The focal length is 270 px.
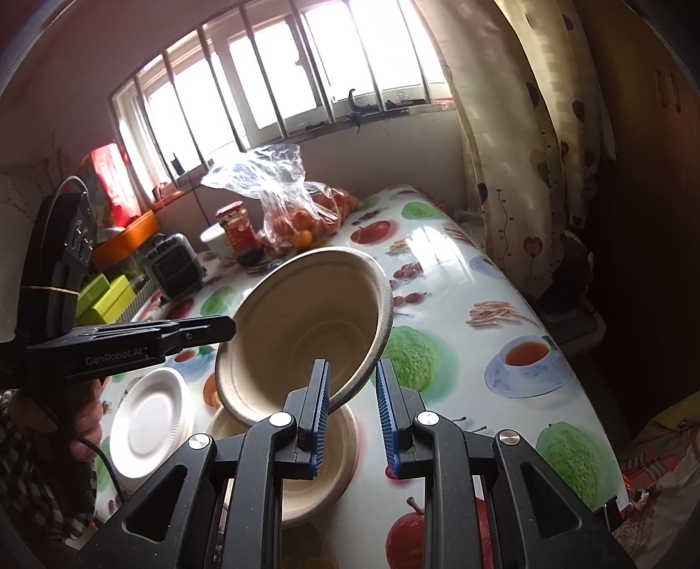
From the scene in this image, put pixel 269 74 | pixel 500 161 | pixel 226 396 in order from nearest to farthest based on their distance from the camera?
pixel 226 396, pixel 500 161, pixel 269 74

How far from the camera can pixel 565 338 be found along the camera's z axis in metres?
0.535

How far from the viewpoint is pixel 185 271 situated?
53.2 cm

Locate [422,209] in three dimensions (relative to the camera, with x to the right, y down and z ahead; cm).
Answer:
(14.8, -17.8, 51.3)

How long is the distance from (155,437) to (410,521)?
309 millimetres

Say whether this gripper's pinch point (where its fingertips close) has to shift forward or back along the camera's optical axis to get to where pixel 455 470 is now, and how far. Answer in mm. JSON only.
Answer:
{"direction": "back", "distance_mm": 76}

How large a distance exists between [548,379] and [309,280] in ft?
0.751

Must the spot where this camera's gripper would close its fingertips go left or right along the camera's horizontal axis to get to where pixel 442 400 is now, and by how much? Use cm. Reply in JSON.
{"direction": "right", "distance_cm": 8.1}

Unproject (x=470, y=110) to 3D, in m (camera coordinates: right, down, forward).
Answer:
(0.237, -0.367, 0.397)

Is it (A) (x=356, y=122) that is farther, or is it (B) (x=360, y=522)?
(A) (x=356, y=122)

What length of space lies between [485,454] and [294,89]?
36.22 inches

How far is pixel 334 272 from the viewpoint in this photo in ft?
0.642

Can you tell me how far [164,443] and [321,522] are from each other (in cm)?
21.4

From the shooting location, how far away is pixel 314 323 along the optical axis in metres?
0.210

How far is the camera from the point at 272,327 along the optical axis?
0.207m

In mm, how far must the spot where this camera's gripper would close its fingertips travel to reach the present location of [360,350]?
52

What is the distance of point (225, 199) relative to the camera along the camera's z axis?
2.493 ft

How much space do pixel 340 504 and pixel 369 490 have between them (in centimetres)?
2.7

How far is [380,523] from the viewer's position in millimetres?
149

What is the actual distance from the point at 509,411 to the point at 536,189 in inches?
16.65

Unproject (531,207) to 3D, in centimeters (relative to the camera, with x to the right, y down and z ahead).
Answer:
(35.1, -17.4, 41.3)

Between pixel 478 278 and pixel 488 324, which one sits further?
pixel 478 278

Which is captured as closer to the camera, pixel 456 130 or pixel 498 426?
pixel 498 426

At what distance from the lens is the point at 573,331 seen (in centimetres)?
53.4

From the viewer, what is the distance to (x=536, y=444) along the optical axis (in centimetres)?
15.0

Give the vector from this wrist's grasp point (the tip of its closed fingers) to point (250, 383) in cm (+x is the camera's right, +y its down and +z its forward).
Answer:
(-7.0, 2.4, 4.4)

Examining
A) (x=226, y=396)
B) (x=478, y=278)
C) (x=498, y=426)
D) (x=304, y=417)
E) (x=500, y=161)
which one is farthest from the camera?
(x=500, y=161)
